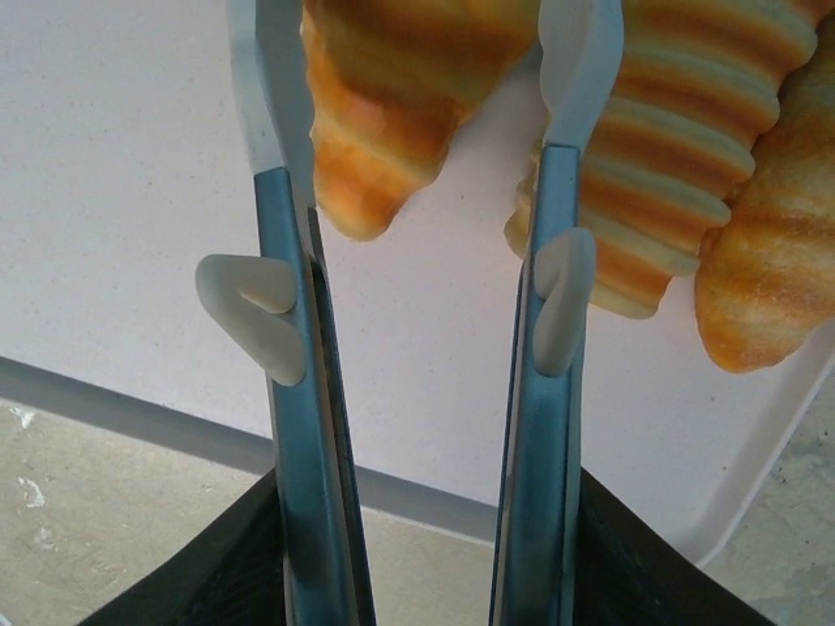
- left-right and up-down from the gripper axis to the golden croissant @ (706, 64): 7.5 cm right, 6.9 cm up
- end effector line-up move for the ridged croissant @ (766, 273): 10.7 cm right, 0.9 cm up
- forward gap from fingertips along the tool axis to the ridged croissant @ (766, 273): 7.9 cm
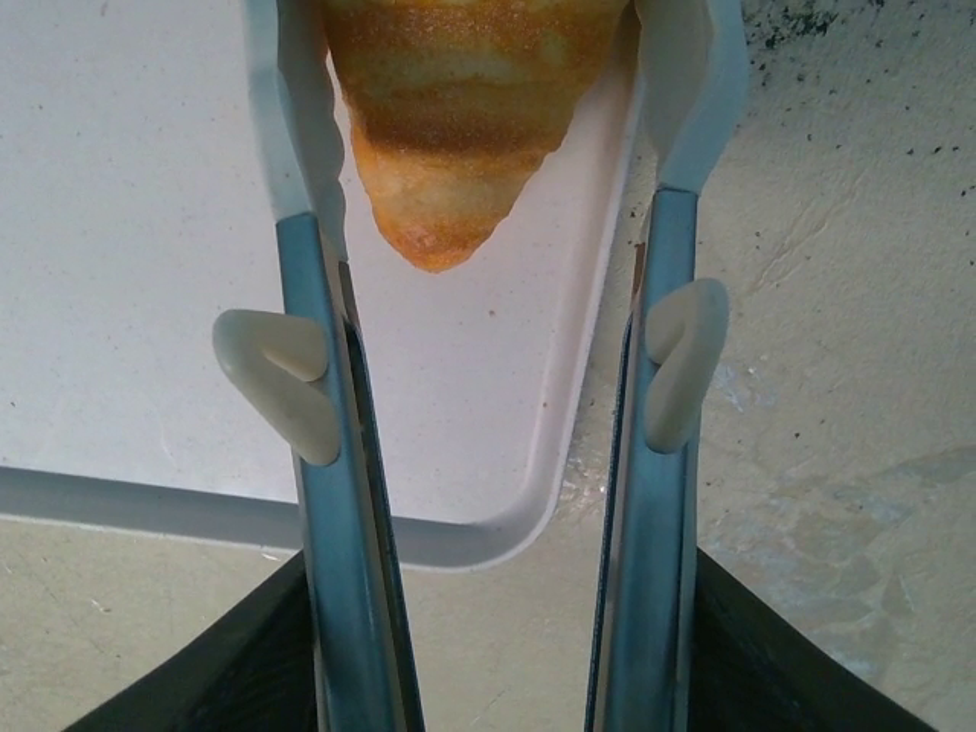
- left-right and up-down from the gripper axis to the croissant @ (462, 90): 0.7 cm left, 6.6 cm up
- end effector line-up move for the tray @ (138, 235): 10.2 cm left, 2.7 cm up
- forward gap from fingertips along the tool axis to the tray @ (138, 235): 9.4 cm
